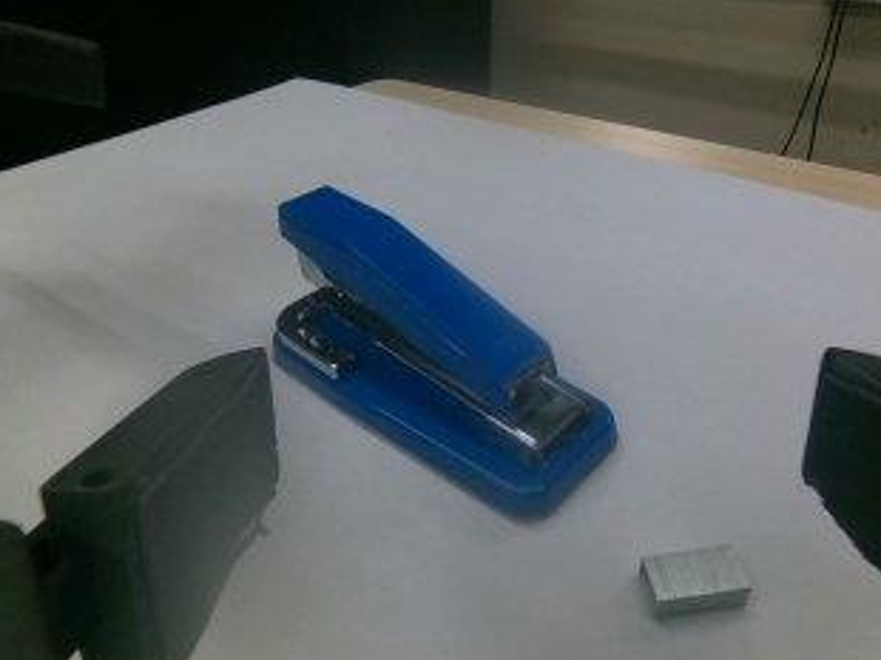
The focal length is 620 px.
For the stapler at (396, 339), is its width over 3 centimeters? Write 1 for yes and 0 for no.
1

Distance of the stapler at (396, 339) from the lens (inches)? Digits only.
8

